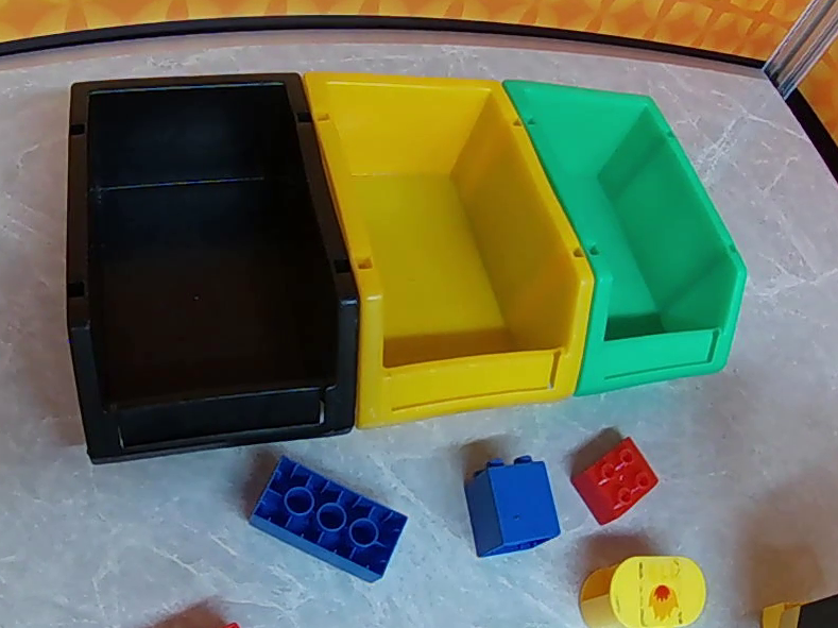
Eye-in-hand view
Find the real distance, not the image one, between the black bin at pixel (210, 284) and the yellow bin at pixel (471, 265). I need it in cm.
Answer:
Roughly 15.3cm in a straight line.
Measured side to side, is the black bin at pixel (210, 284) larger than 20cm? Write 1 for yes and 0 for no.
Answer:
0
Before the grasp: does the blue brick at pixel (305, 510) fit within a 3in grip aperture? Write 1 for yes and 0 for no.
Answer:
1
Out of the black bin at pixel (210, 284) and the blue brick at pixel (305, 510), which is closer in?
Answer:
The blue brick is closer.
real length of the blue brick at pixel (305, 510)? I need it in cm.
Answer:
around 6.4cm
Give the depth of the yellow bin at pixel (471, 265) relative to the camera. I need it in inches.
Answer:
Estimated at 16.4in.
